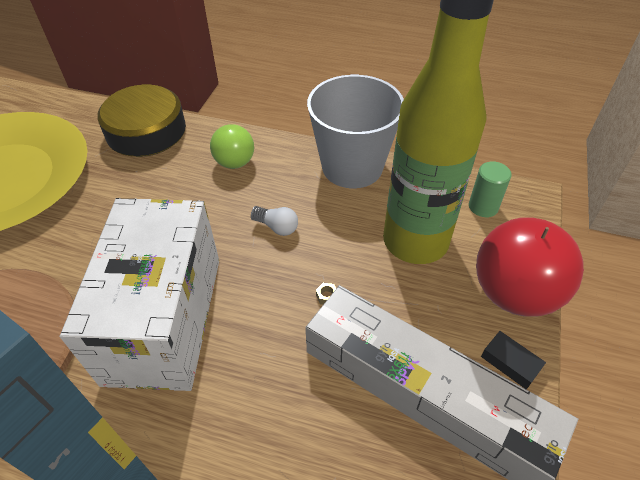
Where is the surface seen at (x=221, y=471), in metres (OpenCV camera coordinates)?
(-0.066, 0.154, 0.350)

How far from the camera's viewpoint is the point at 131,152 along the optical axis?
0.538 metres

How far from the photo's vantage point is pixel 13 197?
0.506 meters

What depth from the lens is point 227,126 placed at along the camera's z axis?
511mm

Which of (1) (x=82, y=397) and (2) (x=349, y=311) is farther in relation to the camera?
(2) (x=349, y=311)

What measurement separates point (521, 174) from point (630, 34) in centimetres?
102.4

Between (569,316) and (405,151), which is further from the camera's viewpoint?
(569,316)

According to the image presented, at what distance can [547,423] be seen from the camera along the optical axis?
329 mm

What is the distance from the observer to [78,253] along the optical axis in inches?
18.40

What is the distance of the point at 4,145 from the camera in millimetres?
554

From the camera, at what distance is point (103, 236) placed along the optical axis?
0.379 meters

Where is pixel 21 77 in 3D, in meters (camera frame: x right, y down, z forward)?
(-1.110, -0.604, 1.957)

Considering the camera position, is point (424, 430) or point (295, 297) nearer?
point (424, 430)

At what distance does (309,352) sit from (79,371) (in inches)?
6.83

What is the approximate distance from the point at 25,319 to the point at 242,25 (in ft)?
6.614

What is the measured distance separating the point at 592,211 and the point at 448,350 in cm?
131.0

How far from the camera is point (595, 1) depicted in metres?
2.291
